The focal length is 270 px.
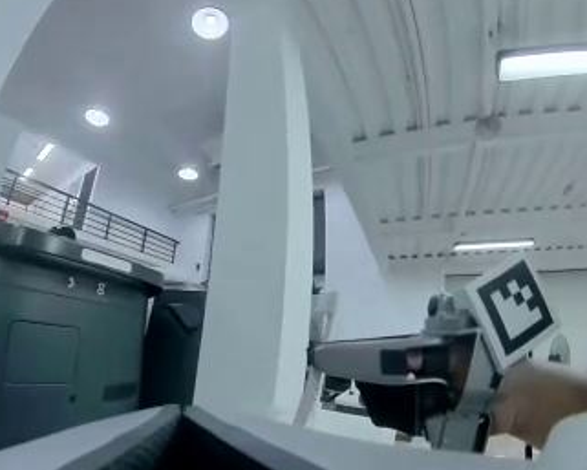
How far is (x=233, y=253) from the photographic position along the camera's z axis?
0.78 metres

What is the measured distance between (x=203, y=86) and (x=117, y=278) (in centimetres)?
521.6

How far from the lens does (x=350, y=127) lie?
8.369 ft

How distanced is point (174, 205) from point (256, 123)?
684.1 cm

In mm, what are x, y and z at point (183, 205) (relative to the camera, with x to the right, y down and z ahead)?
(-2834, -845, 6953)

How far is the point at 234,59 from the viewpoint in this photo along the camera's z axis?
3.607 feet

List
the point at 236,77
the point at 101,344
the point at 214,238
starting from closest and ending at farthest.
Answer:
1. the point at 101,344
2. the point at 214,238
3. the point at 236,77

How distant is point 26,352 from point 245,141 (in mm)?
853

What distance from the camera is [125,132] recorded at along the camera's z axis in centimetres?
525.7

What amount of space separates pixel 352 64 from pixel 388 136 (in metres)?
0.89

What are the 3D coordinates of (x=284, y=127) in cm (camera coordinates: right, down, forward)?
(-1.6, -32.8, 85.3)

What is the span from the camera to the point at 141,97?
15.059ft

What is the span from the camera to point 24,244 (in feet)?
1.06

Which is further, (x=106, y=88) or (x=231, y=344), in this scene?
(x=106, y=88)

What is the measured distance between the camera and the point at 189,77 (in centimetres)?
447.9

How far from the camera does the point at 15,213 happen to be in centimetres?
352.6

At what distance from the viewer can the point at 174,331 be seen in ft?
2.94

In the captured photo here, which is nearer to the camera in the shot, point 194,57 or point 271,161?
point 271,161

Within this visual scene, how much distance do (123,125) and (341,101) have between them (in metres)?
5.01

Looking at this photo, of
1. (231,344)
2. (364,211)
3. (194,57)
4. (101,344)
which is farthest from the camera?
(194,57)

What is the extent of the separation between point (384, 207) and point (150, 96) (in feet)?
14.83

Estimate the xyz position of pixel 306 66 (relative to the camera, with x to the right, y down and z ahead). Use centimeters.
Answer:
(13.1, -99.9, 162.7)

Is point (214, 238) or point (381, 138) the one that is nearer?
point (214, 238)
